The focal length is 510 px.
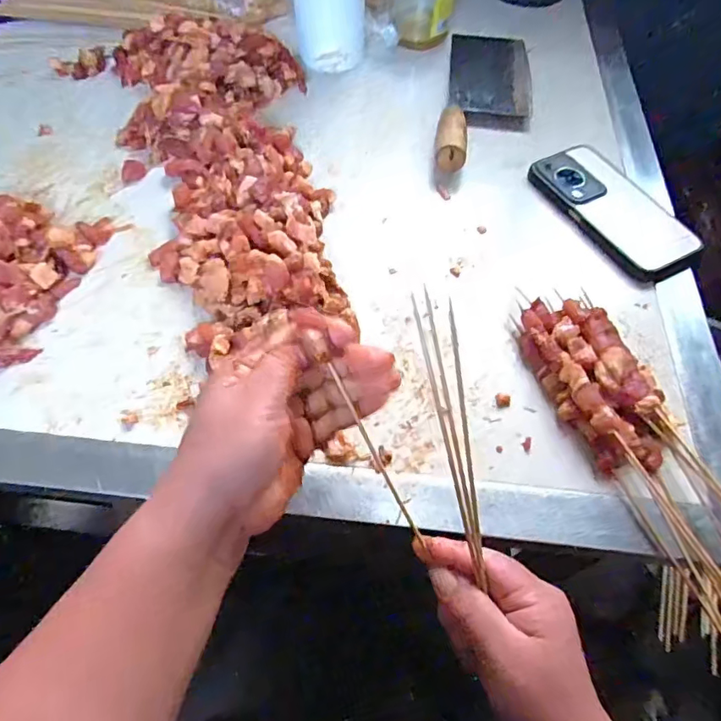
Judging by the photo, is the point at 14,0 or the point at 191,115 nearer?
the point at 191,115

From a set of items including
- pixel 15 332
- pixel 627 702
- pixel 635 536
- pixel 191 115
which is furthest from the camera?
pixel 627 702

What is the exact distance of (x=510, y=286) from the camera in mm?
445

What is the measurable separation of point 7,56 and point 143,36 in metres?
0.17

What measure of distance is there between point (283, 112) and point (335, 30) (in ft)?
0.41

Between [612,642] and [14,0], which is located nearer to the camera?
[14,0]

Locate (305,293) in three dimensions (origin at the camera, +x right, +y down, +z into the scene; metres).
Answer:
(-0.044, -0.054, 0.408)

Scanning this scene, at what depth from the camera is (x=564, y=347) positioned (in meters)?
0.40

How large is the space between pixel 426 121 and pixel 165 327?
1.213 feet

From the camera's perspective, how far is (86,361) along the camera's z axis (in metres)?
0.41

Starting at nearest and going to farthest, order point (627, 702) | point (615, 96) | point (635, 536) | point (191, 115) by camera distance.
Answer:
point (635, 536) < point (191, 115) < point (615, 96) < point (627, 702)

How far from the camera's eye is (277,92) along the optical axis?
58.9 cm

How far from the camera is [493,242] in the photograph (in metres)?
0.48

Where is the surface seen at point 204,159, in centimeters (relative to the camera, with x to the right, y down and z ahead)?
(-15.3, -19.7, 50.2)

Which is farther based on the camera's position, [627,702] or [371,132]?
[627,702]

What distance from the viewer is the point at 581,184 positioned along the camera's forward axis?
510 mm

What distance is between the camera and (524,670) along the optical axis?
27.1 cm

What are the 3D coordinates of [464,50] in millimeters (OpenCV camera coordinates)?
(131, -393, 651)

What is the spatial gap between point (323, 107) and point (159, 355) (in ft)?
1.19

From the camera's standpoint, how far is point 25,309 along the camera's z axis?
1.351 feet

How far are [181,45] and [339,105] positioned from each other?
0.600 ft

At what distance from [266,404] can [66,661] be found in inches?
5.56

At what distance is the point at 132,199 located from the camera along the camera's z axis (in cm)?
50.3
